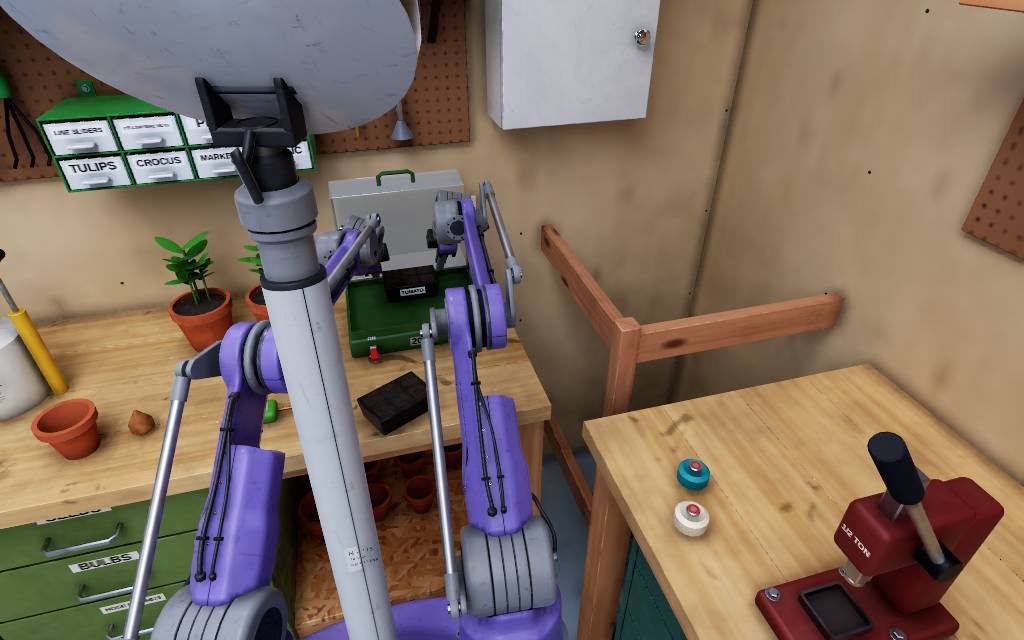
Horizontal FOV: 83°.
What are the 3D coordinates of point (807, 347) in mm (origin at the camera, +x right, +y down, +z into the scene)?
(751, 70, 1473)

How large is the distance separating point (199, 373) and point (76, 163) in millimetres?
672

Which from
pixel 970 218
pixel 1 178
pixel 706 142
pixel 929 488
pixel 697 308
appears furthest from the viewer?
pixel 697 308

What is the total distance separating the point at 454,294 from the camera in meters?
0.827

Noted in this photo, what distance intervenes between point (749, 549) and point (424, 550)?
3.243 ft

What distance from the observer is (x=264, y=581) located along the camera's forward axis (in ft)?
2.321

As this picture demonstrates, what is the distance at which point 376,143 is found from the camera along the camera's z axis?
1.394 m

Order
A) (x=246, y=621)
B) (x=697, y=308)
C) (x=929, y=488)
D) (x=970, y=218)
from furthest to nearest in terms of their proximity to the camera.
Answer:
(x=697, y=308) → (x=970, y=218) → (x=929, y=488) → (x=246, y=621)

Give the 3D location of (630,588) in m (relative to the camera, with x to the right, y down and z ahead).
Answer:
(0.236, 0.535, 1.156)

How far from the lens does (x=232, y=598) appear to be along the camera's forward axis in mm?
672

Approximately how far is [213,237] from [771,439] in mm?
1343

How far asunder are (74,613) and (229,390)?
0.862m

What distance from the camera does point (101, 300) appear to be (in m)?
1.440

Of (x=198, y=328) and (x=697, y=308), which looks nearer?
(x=198, y=328)

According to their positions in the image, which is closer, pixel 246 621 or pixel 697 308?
pixel 246 621

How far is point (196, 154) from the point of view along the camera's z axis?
115.1 centimetres

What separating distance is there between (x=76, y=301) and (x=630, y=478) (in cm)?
138.0

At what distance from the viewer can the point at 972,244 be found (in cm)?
103.2

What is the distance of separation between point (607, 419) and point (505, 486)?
0.440 m

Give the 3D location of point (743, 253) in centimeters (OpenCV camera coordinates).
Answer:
(66.5, -19.1, 166.7)

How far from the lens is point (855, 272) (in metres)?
1.291

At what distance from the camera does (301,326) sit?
1.546 ft

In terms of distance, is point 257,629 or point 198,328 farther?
point 198,328
